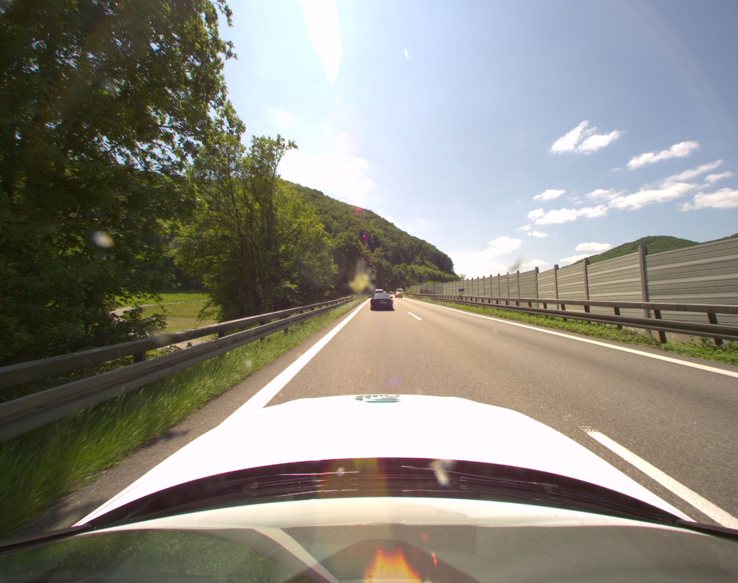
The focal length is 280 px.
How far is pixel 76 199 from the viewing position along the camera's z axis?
420cm

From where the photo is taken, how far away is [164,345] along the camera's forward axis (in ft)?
13.7

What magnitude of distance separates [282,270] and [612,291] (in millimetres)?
20749

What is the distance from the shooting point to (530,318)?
43.9 feet

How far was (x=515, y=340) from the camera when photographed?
333 inches

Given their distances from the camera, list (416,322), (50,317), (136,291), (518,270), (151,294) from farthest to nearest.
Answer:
(518,270)
(416,322)
(151,294)
(136,291)
(50,317)

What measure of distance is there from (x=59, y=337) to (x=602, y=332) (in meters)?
12.5

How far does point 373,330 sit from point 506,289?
20.9 m

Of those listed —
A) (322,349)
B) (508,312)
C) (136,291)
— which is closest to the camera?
(136,291)

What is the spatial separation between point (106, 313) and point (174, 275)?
2392 millimetres

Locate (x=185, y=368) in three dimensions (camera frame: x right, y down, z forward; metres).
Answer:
(-2.90, 1.19, 4.24)

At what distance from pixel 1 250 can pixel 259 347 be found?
4276mm

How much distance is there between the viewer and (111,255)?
530 centimetres

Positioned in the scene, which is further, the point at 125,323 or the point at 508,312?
the point at 508,312

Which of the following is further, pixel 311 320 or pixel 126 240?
pixel 311 320

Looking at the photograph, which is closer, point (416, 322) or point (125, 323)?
point (125, 323)

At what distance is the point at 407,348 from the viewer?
740 cm

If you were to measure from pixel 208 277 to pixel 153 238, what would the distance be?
17067 mm

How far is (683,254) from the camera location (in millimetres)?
8679

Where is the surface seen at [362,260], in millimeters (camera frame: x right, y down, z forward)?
(-3132, -7497, 72493)

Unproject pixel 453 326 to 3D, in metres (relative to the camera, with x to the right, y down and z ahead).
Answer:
(3.47, 1.57, 12.15)

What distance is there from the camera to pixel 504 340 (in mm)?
8470

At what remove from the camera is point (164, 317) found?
5885 mm
